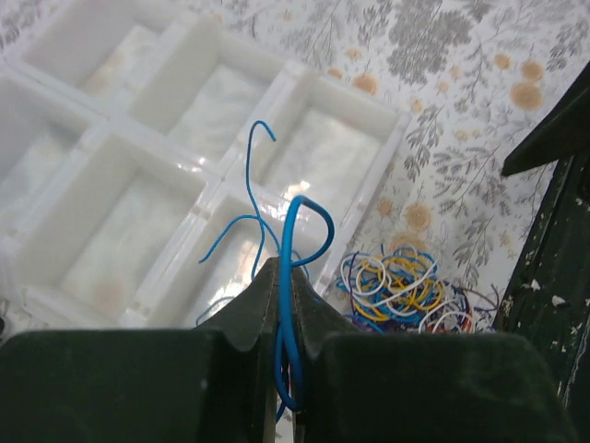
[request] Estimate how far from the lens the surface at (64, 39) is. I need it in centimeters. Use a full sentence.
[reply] Along the camera's viewing axis, the surface at (64, 39) is 36.7 centimetres out.
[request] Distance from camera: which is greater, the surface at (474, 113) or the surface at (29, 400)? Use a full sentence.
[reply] When the surface at (474, 113) and the surface at (29, 400) are compared by camera distance, the farther is the surface at (474, 113).
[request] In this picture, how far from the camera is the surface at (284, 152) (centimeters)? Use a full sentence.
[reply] Seen from the camera, the surface at (284, 152) lies at a depth of 40.7 centimetres.
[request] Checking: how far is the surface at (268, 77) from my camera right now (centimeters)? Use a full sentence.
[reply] The depth of the surface at (268, 77) is 42.5 centimetres.
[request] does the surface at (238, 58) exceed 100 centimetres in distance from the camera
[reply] no
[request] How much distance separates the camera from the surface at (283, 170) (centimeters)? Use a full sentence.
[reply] The depth at the surface at (283, 170) is 40.1 centimetres.
